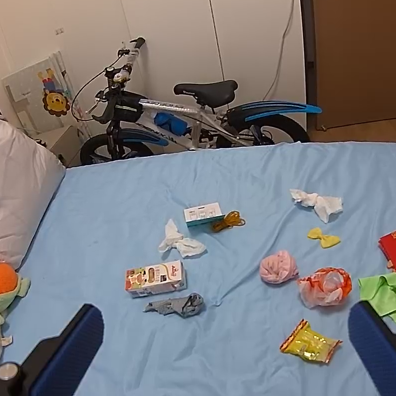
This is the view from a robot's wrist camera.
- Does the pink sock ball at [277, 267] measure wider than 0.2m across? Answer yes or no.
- No
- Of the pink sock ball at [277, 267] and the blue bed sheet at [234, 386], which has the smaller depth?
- Between the pink sock ball at [277, 267] and the blue bed sheet at [234, 386], the one closer to the camera is the blue bed sheet.
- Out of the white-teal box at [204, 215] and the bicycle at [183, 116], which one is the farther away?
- In this photo, of the white-teal box at [204, 215] and the bicycle at [183, 116], the more distant one is the bicycle.
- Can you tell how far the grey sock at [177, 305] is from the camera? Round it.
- The grey sock at [177, 305] has a depth from the camera of 0.54m.
